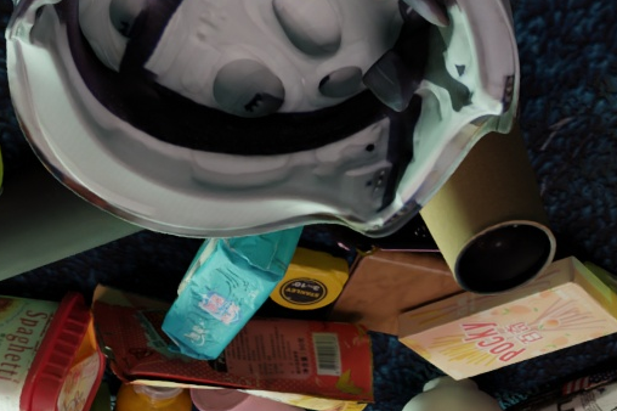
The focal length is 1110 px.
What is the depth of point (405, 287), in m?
0.86
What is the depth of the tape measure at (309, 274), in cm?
83.6
